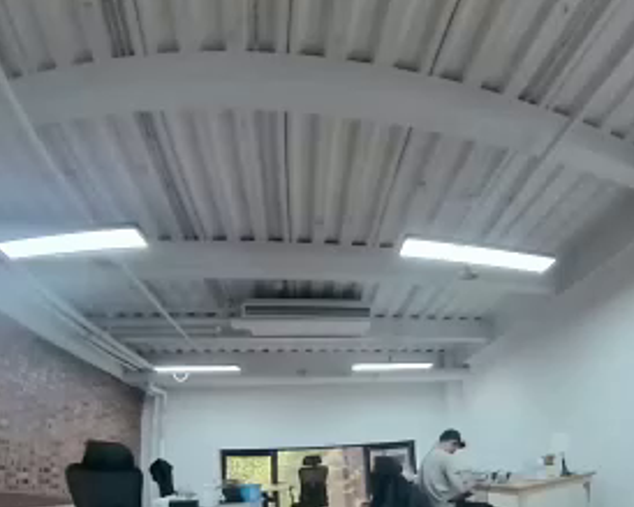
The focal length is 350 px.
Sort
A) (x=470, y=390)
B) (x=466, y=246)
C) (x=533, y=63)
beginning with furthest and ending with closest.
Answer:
(x=470, y=390) > (x=466, y=246) > (x=533, y=63)

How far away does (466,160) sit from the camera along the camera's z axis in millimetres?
2310

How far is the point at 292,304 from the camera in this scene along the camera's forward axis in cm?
387.8

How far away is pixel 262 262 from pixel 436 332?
2.672 metres

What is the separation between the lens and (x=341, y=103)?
5.847 ft

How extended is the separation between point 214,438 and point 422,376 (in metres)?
3.271

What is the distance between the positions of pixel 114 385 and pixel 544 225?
5993mm

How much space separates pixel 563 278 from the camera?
2982mm

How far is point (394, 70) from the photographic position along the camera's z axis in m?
1.826

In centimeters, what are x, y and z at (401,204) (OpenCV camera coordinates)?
(63.8, -39.5, 278.2)

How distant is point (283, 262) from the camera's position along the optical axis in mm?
3169

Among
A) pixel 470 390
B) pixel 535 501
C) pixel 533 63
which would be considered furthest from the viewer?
pixel 470 390

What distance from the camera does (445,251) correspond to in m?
2.190

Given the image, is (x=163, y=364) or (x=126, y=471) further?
(x=163, y=364)

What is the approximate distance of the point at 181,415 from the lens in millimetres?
5052

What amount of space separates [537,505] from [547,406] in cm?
127.8

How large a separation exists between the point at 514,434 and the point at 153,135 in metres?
4.644

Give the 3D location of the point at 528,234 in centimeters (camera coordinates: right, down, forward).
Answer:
(189.5, -26.4, 290.9)

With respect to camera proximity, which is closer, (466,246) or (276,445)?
(466,246)

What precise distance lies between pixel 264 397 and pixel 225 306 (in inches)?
62.78

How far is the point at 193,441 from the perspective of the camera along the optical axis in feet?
16.024

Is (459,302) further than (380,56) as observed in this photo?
Yes

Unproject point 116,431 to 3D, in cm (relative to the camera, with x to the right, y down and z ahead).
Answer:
(-311.1, 235.3, 477.5)
